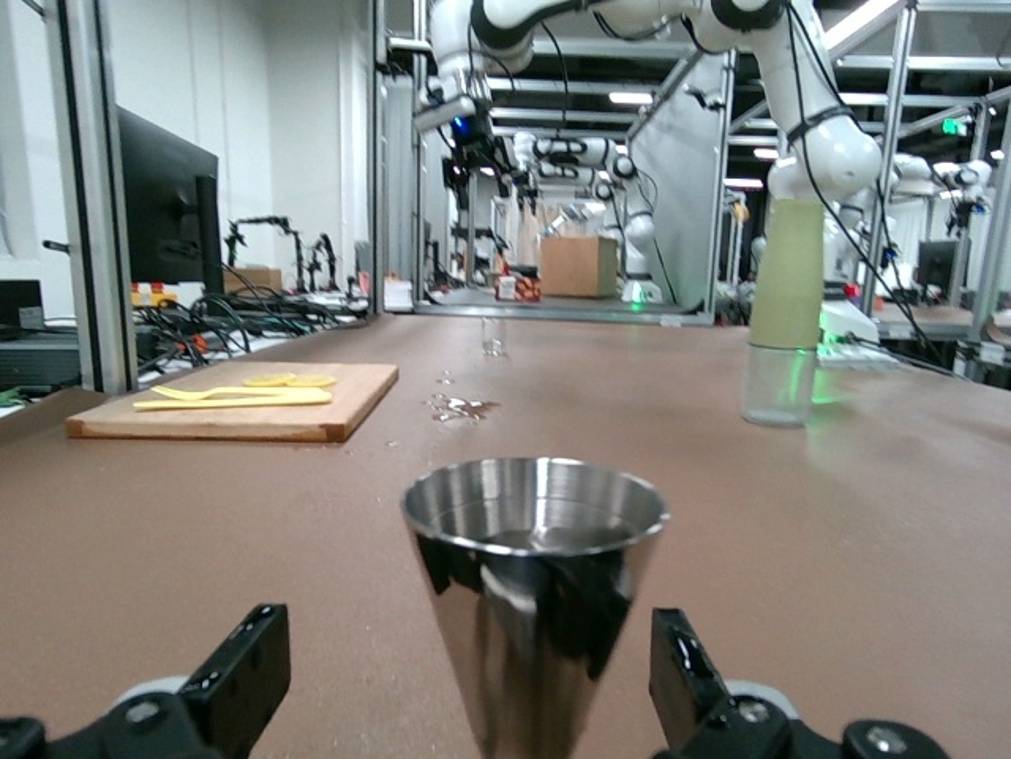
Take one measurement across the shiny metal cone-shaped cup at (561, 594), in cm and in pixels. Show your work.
Physical size: about 4.2 cm
Endpoints: (443, 632), (643, 569)
Size in the image = sqrt((643 - 443)^2 + (632 - 569)^2) = 210 px
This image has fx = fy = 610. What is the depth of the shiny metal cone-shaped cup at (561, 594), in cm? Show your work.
Distance from the camera = focal length * physical size / size in the image = 610 * 4.2 / 210 = 12.2 cm
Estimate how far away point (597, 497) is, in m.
0.132
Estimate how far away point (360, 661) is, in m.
0.244
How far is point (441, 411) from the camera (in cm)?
66.5
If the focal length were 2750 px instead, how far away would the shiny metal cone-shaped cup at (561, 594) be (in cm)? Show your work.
Distance from the camera = focal length * physical size / size in the image = 2750 * 4.2 / 210 = 55.0 cm
